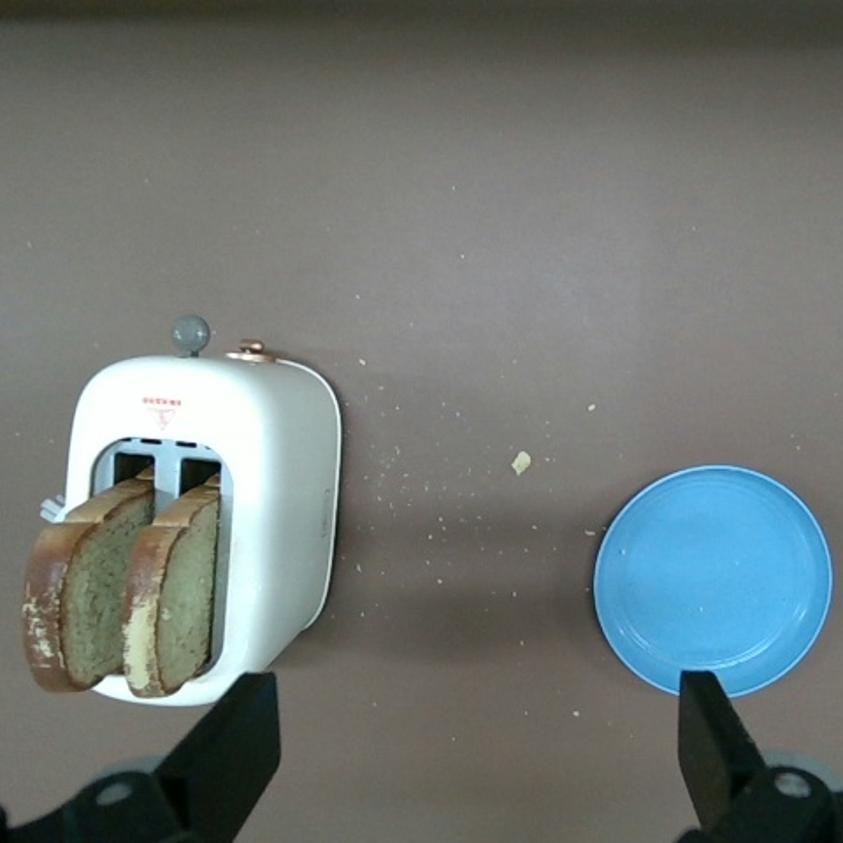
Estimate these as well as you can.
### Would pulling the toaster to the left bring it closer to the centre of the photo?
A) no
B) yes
A

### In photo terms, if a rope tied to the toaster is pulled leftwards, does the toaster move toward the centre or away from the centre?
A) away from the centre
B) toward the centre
A

